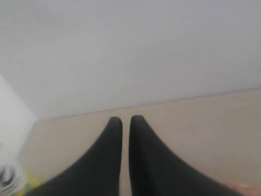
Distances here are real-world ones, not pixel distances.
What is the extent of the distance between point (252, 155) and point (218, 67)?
191 mm

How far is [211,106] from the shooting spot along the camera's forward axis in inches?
22.81

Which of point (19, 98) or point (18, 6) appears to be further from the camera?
point (19, 98)

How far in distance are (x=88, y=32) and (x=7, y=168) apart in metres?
0.29

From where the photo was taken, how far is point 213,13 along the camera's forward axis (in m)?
0.45

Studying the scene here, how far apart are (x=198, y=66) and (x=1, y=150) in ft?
1.35

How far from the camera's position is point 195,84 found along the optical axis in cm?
58.1

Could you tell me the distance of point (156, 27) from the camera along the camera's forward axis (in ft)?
1.58

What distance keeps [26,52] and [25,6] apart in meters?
0.12

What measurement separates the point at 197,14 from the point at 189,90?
7.82 inches

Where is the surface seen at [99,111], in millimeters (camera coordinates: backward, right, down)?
(-680, -85, 36)

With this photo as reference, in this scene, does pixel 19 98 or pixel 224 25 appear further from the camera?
pixel 19 98

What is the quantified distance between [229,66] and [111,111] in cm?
32.0

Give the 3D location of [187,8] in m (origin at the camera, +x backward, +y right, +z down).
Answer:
(-0.449, 0.106, -0.166)

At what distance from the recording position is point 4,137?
0.61m

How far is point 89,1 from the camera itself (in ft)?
1.49

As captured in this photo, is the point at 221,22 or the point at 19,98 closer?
the point at 221,22

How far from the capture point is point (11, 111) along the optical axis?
63.7 cm

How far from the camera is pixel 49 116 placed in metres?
0.71

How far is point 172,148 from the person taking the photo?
52.1 centimetres

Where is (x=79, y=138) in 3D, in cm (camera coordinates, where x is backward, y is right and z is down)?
(-63.0, -12.9, 10.3)
